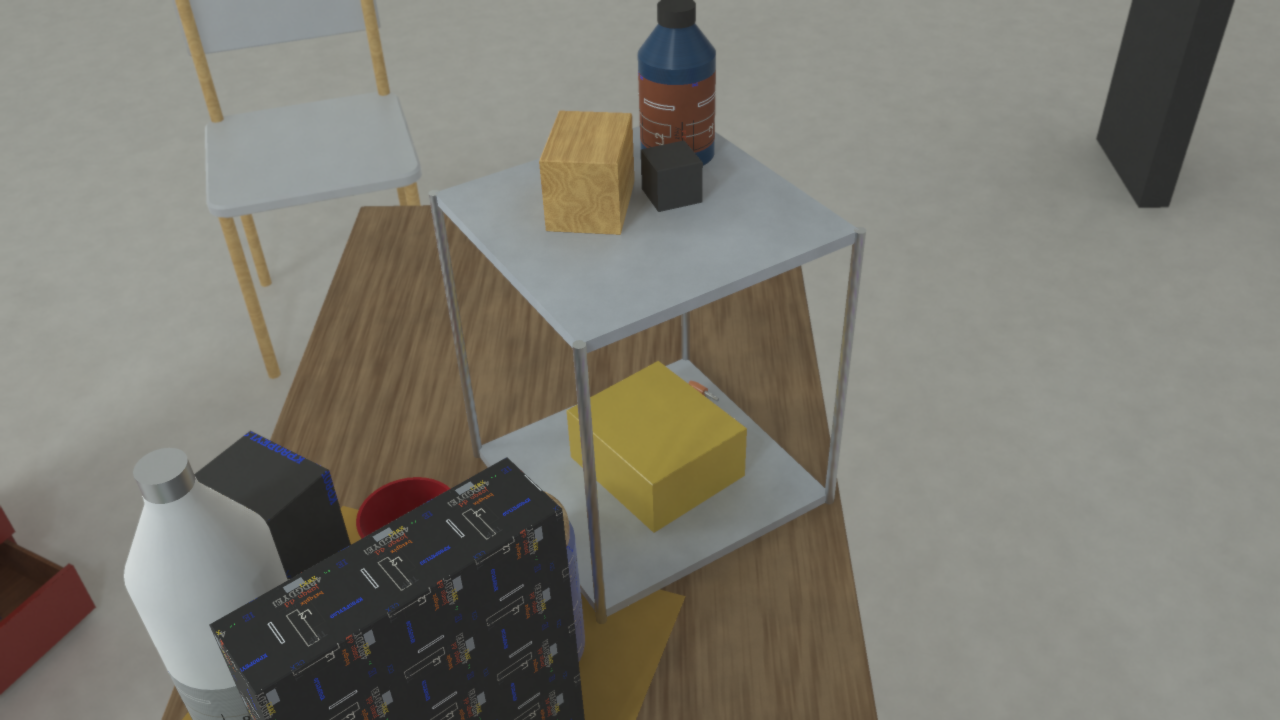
Q: I'd like to know the distance between the spot at (135, 660) and the box located at (660, 445). Roughly is fine.
A: 1.4 m
Q: Which of the bottle located at (195, 576) or the box located at (660, 445) is the shorter distance from the camera?
A: The bottle
Q: am i right that the spot at (426, 479) is further from camera than the block located at (588, 172)
(Y/N)
A: Y
Q: How far is the spot at (830, 267) from me, looking through this camera? Roughly is fine.
A: 2.8 m
Q: At what distance from the camera does the spot at (135, 660) appear? Roughly is fine.
A: 2.0 m
Q: The spot at (156, 675) — depth? Roughly is fine.
A: 1.9 m
Q: Distance, the bottle located at (195, 576) to the block located at (588, 172)? Roughly is fine.
A: 0.4 m
